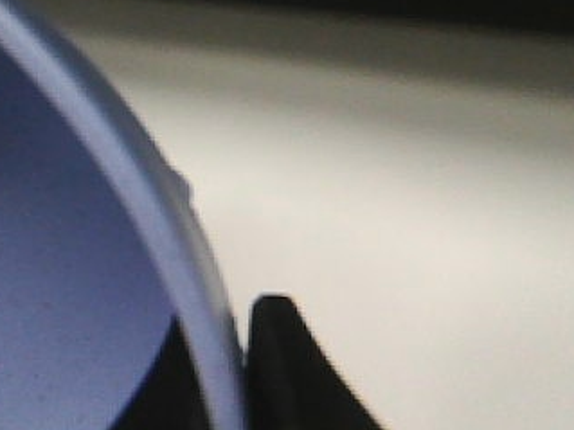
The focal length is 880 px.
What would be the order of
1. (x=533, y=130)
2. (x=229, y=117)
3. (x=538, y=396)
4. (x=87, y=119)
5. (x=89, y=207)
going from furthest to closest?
(x=229, y=117) > (x=538, y=396) > (x=533, y=130) > (x=89, y=207) > (x=87, y=119)

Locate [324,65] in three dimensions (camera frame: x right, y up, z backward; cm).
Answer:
(1.5, 6.1, -35.5)

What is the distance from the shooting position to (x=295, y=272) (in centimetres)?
38.6

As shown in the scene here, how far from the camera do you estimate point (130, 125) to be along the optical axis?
10.4 cm

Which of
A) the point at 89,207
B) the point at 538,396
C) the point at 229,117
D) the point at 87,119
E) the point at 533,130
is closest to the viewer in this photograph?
the point at 87,119

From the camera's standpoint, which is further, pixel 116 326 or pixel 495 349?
pixel 495 349

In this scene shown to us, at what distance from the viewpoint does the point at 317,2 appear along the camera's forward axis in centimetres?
28.4

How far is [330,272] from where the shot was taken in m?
0.378

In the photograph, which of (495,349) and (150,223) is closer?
(150,223)

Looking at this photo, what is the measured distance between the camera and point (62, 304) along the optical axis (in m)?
0.142

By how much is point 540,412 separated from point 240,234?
0.460 feet

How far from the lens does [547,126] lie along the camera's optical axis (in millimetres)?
323

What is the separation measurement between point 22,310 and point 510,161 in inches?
9.04

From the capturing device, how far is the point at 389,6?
275 mm

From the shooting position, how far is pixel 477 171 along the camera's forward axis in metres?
0.339

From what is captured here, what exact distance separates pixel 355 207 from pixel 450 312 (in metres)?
0.055

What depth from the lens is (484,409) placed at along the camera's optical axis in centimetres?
36.2

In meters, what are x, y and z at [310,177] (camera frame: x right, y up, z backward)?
(0.010, 0.016, -0.371)

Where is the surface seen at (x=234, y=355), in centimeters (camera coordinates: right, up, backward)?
(-0.6, -1.6, -10.2)

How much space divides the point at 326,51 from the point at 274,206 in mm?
72

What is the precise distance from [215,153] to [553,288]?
0.150 meters

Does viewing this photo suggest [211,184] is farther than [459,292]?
Yes
